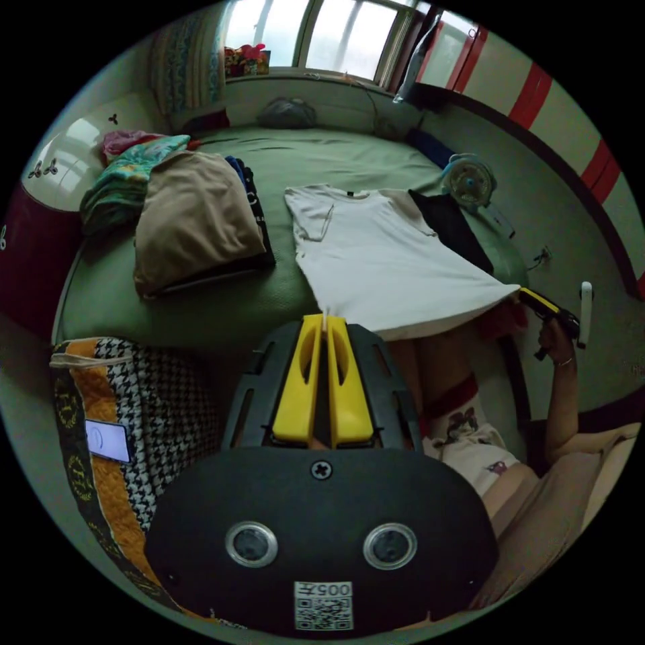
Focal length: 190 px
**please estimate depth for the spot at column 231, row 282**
0.389 m.

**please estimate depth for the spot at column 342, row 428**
0.064 m.

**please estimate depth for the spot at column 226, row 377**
0.728 m.

